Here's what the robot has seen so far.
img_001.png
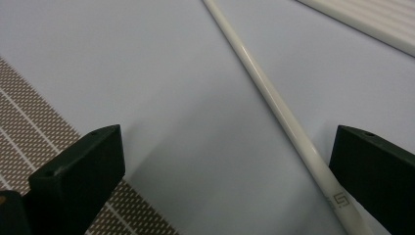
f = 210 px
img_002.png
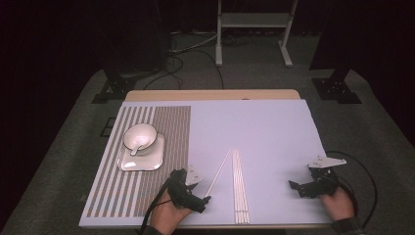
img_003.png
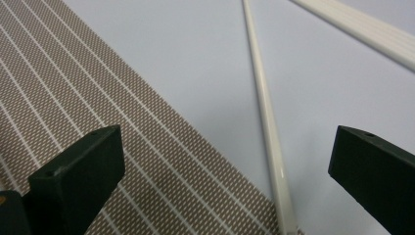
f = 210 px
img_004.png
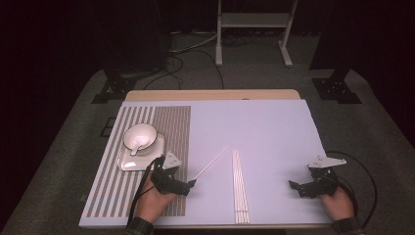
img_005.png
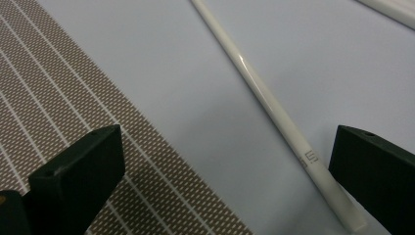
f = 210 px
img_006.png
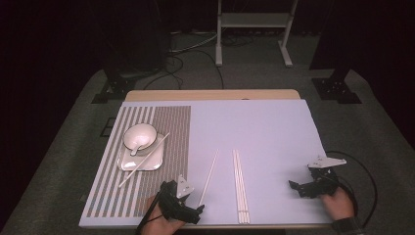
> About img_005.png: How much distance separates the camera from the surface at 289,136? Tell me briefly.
Roughly 0.107 m from the viewpoint.
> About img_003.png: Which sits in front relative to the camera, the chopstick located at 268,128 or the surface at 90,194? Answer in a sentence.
It's the surface at 90,194.
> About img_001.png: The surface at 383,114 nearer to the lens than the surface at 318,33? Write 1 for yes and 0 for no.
1
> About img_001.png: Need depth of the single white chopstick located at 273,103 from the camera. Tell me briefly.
0.112 m or so.
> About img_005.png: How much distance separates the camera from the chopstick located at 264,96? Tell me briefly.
Depth: 0.117 m.
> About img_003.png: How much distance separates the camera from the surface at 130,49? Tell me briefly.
0.159 m.
